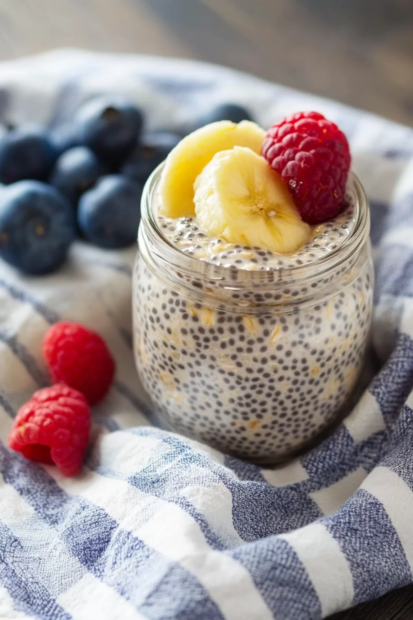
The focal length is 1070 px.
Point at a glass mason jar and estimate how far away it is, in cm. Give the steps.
Position in the image: (249, 338)
Edges: (135, 338), (366, 341)
Size in the image = sqrt((366 - 135)^2 + (341 - 338)^2) = 231 px
Real size ≈ 6.2 cm
Distance from the camera = focal length * real size / size in the image = 1070 * 6.2 / 231 = 28.7 cm
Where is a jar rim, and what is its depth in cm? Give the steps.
Position in the image: (249, 275)
Edges: (148, 240), (362, 245)
Size in the image = sqrt((362 - 148)^2 + (245 - 240)^2) = 214 px
Real size ≈ 5.5 cm
Distance from the camera = focal length * real size / size in the image = 1070 * 5.5 / 214 = 27.5 cm
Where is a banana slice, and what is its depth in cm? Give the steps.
Position in the image: (247, 203)
Edges: (203, 168), (303, 244)
Size in the image = sqrt((303 - 203)^2 + (244 - 168)^2) = 126 px
Real size ≈ 3.2 cm
Distance from the camera = focal length * real size / size in the image = 1070 * 3.2 / 126 = 27.2 cm
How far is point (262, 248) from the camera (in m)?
0.275
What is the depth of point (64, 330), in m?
0.325
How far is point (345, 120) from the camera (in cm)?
37.6
